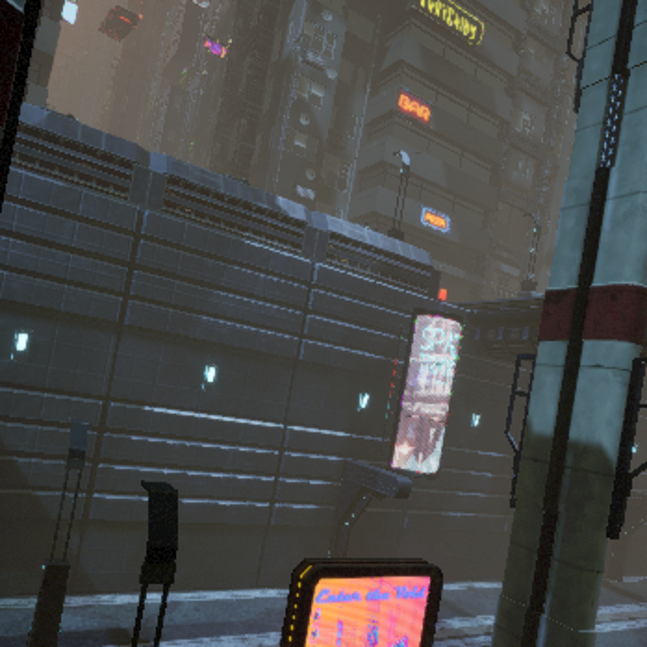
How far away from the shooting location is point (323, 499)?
21773mm

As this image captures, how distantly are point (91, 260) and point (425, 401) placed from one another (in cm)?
1356

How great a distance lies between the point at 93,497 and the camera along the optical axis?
1814cm

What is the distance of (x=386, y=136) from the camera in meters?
35.4

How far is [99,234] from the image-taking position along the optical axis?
18554 millimetres

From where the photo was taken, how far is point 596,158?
486 inches

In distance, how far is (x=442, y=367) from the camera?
81.0 ft

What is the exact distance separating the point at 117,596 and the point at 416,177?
2785 centimetres

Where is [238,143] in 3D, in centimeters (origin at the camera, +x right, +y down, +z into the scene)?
(-447, -956, 3421)

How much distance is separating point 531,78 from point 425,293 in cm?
2581

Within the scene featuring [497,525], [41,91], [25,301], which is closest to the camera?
[25,301]

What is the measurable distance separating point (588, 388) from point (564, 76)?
40.3m

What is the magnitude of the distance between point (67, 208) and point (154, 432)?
704cm

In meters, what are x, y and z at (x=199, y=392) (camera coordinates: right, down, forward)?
(-4.04, 2.38, 19.97)

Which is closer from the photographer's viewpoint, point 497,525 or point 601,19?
point 601,19

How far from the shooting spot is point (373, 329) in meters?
23.3

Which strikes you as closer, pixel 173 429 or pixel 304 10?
pixel 173 429

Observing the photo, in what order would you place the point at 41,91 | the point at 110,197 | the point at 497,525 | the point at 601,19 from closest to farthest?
the point at 601,19 < the point at 110,197 < the point at 497,525 < the point at 41,91

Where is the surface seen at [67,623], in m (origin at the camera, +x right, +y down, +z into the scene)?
(-6.84, 8.14, 15.84)

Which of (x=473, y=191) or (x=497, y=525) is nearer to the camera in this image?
(x=497, y=525)

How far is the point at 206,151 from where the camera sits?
4572cm

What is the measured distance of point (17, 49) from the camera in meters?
6.18

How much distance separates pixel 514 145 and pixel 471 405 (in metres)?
23.7
